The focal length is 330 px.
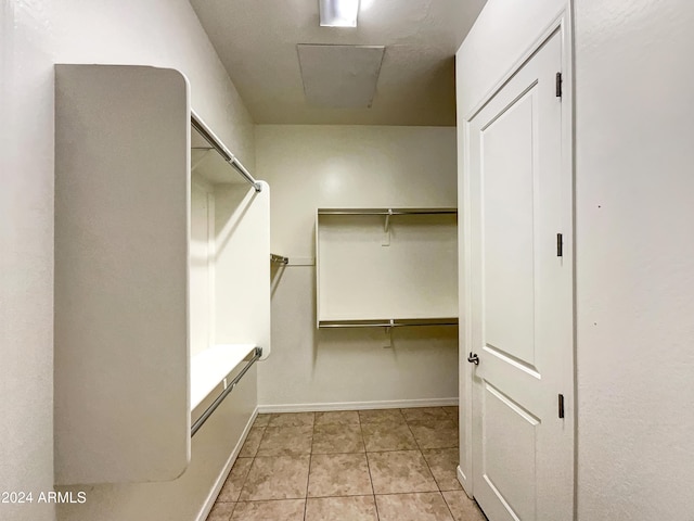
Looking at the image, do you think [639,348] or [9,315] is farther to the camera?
[639,348]

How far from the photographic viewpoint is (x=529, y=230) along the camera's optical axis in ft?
4.20

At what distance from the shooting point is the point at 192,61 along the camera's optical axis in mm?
1609

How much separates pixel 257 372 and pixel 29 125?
2.54 meters

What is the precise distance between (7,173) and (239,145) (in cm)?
189

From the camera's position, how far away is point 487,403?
1.64 metres

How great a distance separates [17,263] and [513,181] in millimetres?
1588

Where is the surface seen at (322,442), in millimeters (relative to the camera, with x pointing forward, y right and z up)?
(2420, -180, -1341)

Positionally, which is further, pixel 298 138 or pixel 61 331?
pixel 298 138

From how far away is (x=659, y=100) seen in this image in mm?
764

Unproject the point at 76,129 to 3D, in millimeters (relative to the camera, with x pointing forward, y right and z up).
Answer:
(778, -642, 310)

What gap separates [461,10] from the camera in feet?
5.37

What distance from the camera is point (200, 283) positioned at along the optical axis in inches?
65.4

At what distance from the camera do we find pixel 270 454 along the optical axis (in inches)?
89.7

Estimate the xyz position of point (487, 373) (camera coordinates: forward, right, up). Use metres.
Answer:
(1.63, 0.70, -0.56)

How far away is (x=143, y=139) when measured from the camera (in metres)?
0.80

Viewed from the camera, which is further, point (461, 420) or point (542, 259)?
point (461, 420)

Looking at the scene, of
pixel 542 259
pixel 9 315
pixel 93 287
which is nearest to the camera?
pixel 9 315

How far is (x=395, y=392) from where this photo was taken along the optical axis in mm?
2986

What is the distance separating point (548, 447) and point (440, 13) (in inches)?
78.4

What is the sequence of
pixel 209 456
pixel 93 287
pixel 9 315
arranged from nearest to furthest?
1. pixel 9 315
2. pixel 93 287
3. pixel 209 456

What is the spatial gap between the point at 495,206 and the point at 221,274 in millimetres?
1451

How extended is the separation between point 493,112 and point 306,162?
1.79 m
